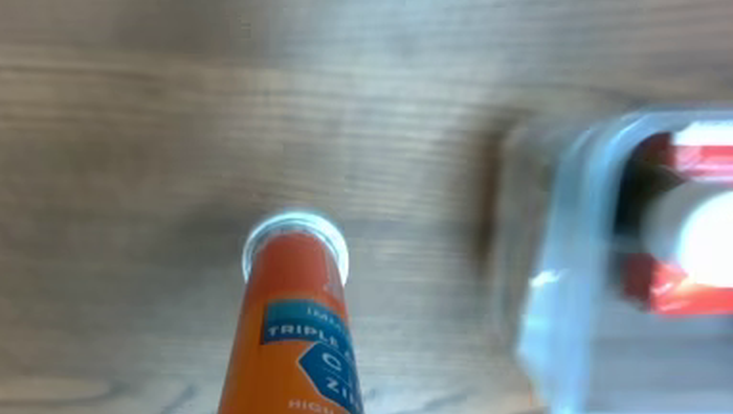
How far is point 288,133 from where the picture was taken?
28.0 cm
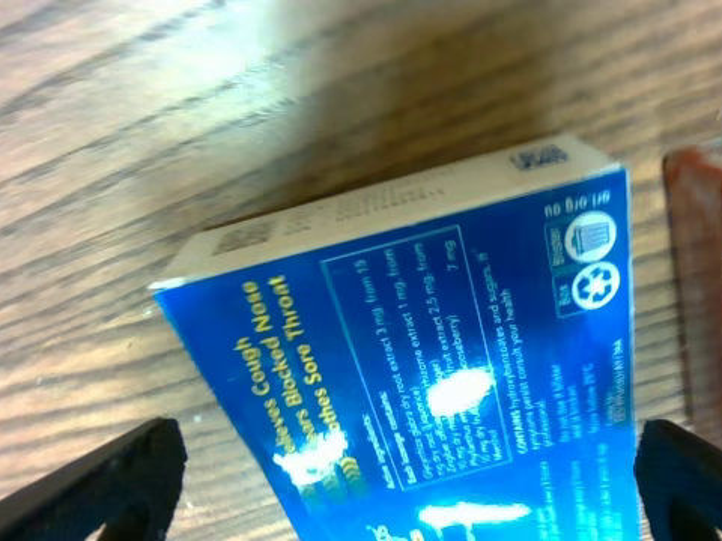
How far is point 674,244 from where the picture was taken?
10.8 cm
